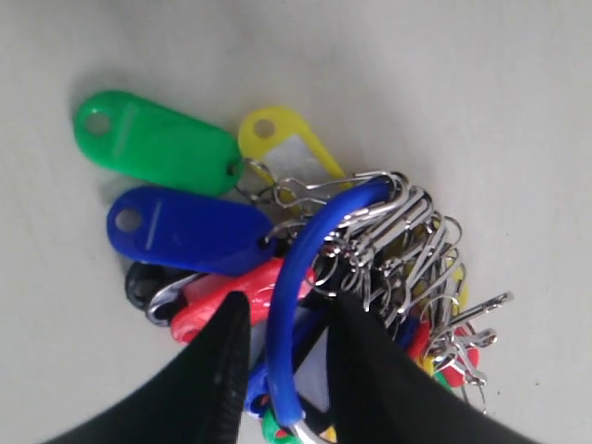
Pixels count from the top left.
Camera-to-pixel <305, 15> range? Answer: Approximately 5.7in.
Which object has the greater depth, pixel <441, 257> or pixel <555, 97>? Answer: Pixel <555, 97>.
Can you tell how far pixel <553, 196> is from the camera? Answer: Approximately 8.0in.
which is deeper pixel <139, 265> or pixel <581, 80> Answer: Pixel <581, 80>.
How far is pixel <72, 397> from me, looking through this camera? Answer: Approximately 5.4in.
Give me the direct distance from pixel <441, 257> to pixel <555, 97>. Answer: Approximately 3.7in.
